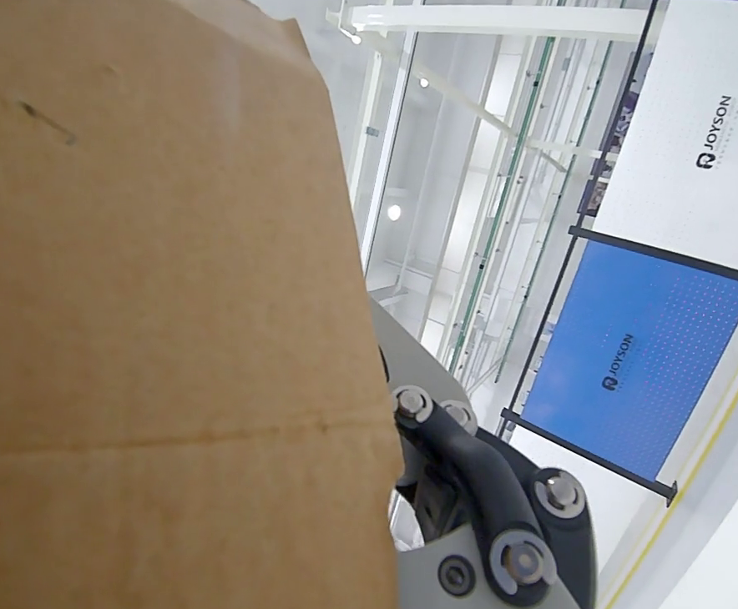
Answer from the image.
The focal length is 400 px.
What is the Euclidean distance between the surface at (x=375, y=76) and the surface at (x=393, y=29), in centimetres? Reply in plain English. In the real scene, the surface at (x=375, y=76) and the surface at (x=393, y=29) are separated by 71.5 cm, point to point.
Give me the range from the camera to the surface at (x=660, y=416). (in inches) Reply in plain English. The surface at (x=660, y=416) lies at roughly 90.6 in from the camera.
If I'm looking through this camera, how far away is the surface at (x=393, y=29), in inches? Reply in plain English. The estimated depth of the surface at (x=393, y=29) from the camera is 129.6 in.
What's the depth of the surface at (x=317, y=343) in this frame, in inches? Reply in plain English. The estimated depth of the surface at (x=317, y=343) from the camera is 2.7 in.
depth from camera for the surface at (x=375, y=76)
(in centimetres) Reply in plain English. Relative to the camera, the surface at (x=375, y=76) sits at a depth of 399.2 cm.
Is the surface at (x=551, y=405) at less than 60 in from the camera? No
